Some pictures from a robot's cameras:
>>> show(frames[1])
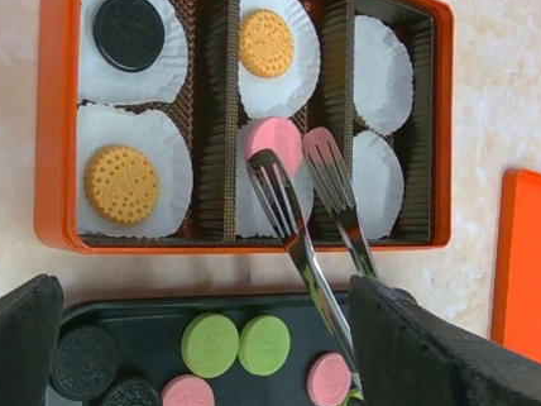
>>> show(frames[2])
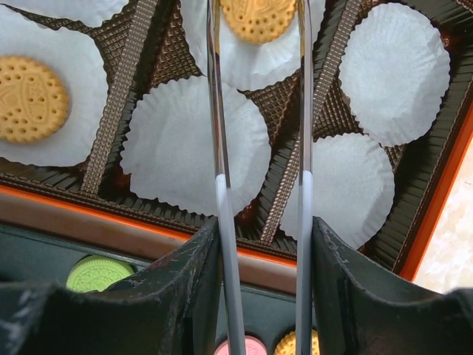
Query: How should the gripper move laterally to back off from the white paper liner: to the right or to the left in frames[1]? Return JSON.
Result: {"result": "right"}
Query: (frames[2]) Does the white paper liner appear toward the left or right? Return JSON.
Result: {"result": "left"}
